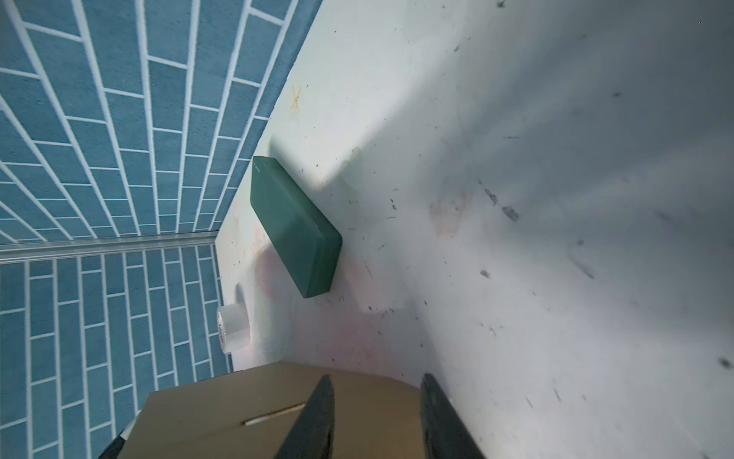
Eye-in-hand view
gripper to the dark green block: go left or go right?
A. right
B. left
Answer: B
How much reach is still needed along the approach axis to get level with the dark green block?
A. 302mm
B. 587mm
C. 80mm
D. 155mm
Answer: D
